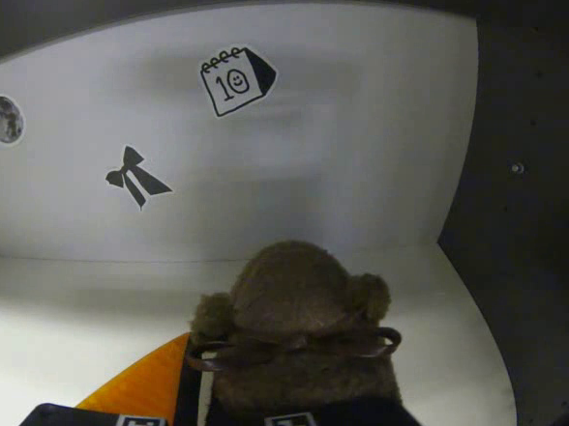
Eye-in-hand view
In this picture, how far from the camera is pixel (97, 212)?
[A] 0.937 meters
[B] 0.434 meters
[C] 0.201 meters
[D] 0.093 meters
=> C
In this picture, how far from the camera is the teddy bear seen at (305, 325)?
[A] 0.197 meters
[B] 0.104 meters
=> B
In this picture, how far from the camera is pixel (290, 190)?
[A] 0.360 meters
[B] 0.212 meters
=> B
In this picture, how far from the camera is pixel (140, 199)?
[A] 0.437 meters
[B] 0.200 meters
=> B
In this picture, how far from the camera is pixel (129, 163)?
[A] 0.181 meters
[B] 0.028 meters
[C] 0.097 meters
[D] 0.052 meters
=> A
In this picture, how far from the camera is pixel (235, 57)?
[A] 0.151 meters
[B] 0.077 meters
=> A
